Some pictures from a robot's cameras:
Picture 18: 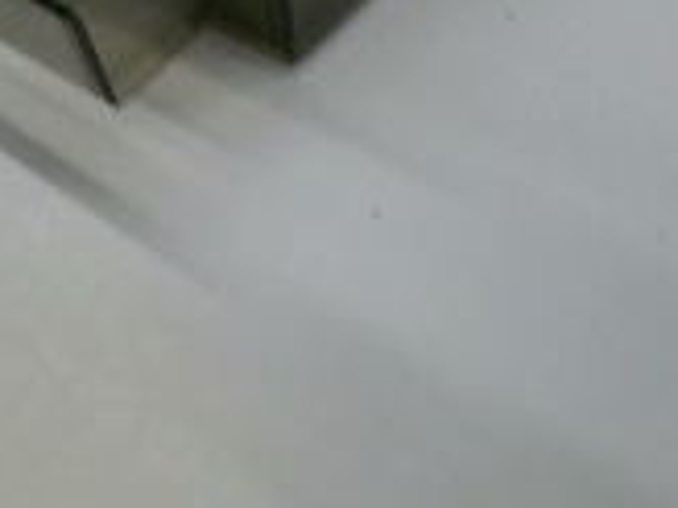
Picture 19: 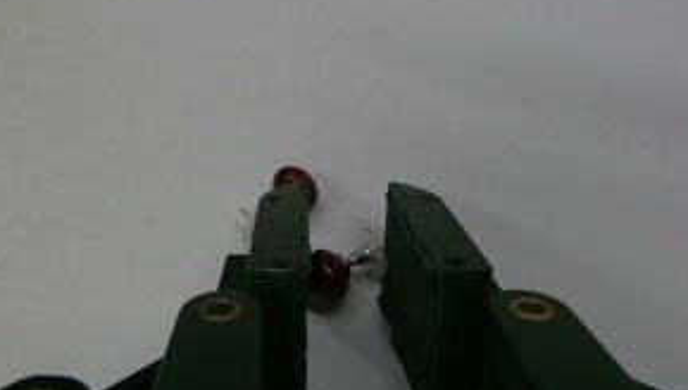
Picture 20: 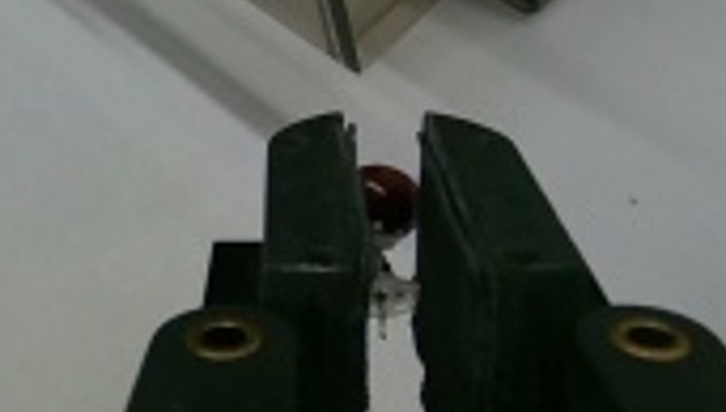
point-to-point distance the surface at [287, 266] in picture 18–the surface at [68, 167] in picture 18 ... 74mm
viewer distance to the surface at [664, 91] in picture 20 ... 230mm
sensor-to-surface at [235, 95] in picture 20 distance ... 242mm
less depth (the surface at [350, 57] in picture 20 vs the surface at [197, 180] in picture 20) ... the surface at [350, 57] in picture 20
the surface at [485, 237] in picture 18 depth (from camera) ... 227mm
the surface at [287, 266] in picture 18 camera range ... 225mm
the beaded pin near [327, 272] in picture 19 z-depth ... 93mm
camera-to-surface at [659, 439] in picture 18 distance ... 194mm
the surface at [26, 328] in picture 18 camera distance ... 219mm
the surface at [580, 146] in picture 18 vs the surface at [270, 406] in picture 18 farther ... the surface at [580, 146] in picture 18
